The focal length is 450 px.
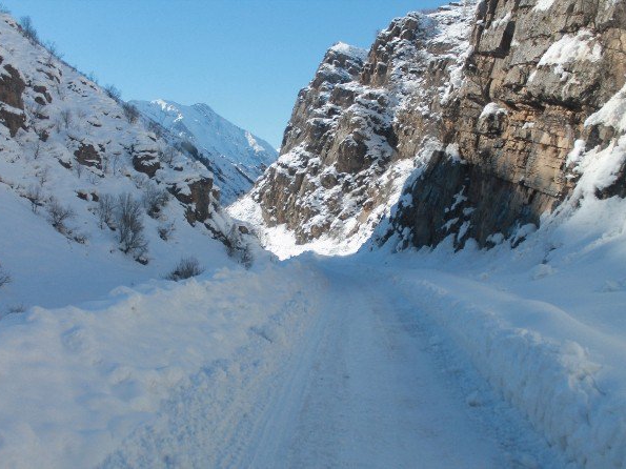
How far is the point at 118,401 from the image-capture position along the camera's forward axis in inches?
214

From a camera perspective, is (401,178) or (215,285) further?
(401,178)

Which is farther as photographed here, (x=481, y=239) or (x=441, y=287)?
(x=481, y=239)

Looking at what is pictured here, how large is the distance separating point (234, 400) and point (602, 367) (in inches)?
184

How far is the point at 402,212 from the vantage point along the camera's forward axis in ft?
137

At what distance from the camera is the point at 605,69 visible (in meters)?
18.5

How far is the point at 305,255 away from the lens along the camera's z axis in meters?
41.1

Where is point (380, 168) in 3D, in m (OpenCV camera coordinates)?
(11.34, -11.09, 76.65)

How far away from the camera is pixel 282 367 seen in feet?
25.4

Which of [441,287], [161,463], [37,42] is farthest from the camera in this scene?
[37,42]

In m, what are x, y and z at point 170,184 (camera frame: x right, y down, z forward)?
(-12.02, -4.23, 38.22)

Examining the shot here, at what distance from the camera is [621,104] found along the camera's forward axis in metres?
17.3

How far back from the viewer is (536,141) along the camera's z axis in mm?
22755

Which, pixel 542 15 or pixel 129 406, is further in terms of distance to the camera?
pixel 542 15

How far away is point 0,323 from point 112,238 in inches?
866

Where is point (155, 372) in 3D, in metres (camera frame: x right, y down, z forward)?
(-2.18, 1.91, 6.25)

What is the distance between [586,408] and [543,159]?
19821 mm

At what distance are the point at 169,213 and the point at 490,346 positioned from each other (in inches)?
1199

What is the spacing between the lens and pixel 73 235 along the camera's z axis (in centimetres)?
2437

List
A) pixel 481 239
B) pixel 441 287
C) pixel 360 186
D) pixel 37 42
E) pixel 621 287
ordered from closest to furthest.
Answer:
pixel 621 287
pixel 441 287
pixel 481 239
pixel 37 42
pixel 360 186

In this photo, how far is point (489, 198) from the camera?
86.1 ft

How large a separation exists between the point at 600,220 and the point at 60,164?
30.4 m

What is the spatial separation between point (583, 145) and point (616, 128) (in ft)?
5.36
